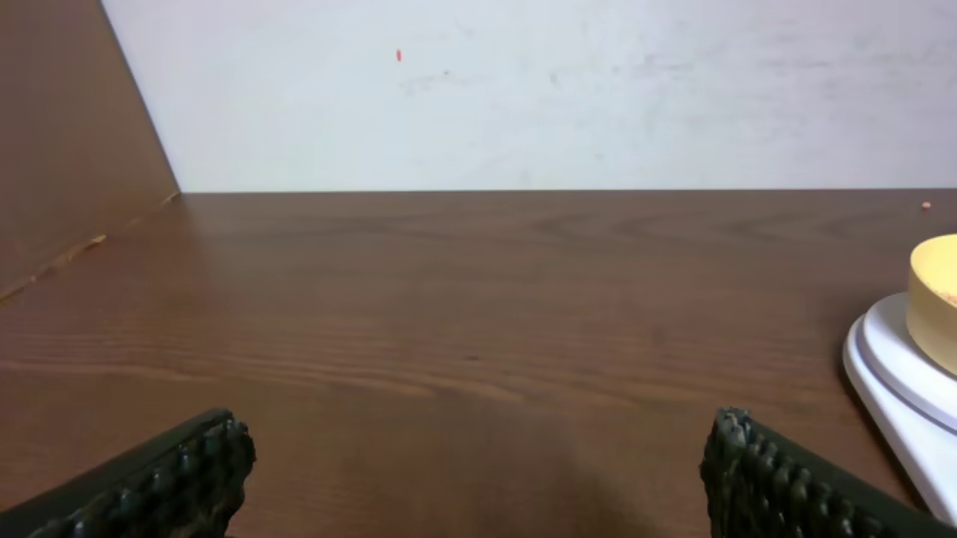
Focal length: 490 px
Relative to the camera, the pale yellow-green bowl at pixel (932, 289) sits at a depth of 249 mm.
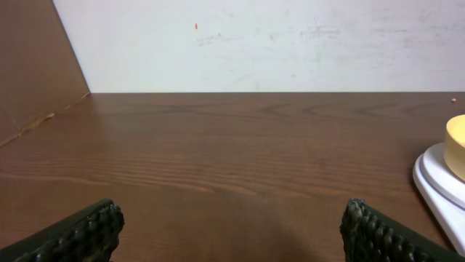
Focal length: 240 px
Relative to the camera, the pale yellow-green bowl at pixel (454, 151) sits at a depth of 256 mm.
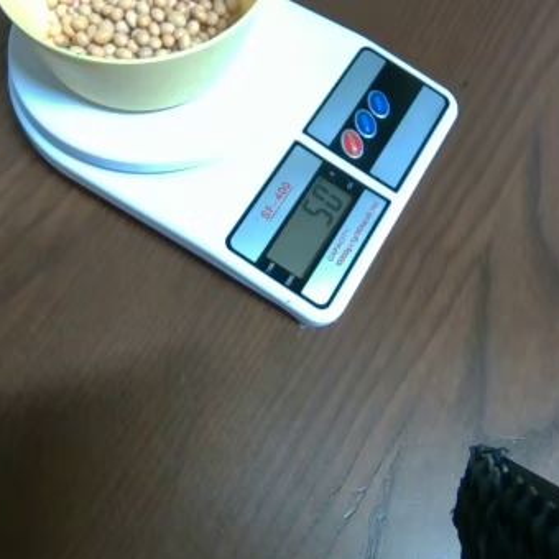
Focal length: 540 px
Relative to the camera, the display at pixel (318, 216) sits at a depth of 251 mm.
